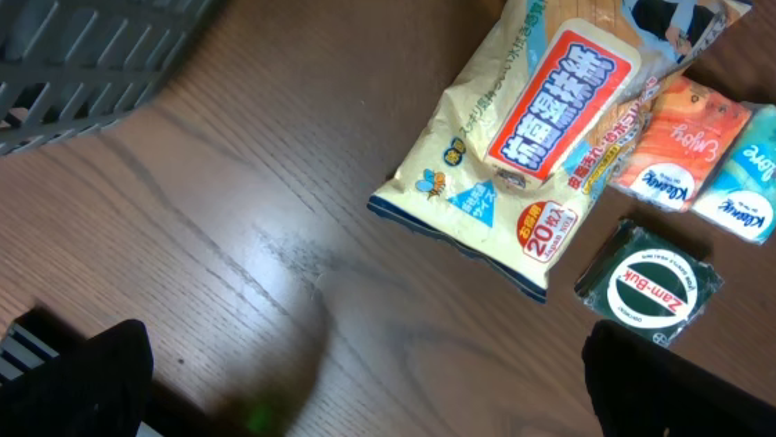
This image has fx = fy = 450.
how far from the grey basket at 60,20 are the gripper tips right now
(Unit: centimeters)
Estimated at 16.4cm.
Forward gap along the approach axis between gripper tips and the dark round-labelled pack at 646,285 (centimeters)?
16.1cm more.
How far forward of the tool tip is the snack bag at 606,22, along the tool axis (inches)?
The snack bag at 606,22 is 7.2in ahead.
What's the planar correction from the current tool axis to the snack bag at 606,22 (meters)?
The sideways and vertical offset from the gripper's axis to the snack bag at 606,22 is 0.131m to the right and 0.047m up.
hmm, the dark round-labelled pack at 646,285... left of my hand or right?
Right.
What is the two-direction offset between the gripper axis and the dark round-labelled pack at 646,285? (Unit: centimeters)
Shift 18.4cm to the right and 11.0cm down.
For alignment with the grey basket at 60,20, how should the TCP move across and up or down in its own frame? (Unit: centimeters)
It's 11.3cm to the left and 5.6cm up in the gripper's frame.
